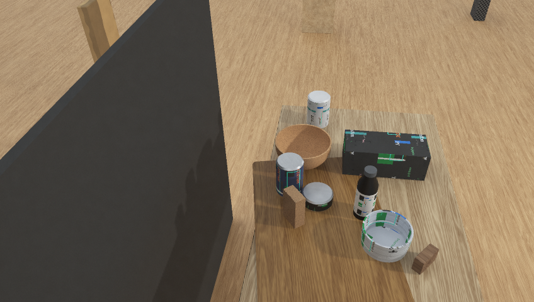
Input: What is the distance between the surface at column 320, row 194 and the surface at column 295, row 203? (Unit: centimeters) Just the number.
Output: 12.9
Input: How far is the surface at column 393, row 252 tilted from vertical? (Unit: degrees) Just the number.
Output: 2
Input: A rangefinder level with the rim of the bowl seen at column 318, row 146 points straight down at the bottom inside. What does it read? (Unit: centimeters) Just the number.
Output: 7.4
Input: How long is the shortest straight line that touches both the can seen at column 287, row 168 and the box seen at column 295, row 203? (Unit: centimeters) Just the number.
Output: 4.2
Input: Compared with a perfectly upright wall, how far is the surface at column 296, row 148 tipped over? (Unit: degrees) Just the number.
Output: 52
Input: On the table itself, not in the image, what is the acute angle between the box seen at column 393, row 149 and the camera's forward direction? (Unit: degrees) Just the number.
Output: 81
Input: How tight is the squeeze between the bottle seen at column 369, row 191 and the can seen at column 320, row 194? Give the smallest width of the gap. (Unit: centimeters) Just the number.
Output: 5.7
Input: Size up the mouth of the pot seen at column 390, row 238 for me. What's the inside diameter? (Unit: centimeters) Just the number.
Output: 11.0
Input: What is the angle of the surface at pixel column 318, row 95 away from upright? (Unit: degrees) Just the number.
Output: 90
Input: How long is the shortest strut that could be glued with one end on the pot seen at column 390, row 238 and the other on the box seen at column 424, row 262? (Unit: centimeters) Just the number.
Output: 2.7
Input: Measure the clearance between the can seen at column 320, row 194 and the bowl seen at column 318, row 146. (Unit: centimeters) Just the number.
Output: 5.2
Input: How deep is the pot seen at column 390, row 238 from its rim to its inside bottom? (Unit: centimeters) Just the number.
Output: 5.5
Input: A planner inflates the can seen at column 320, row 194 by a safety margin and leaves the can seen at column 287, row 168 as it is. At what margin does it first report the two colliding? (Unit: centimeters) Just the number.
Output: 0.7
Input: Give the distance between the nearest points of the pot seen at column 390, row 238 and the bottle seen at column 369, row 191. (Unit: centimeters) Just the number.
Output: 2.1
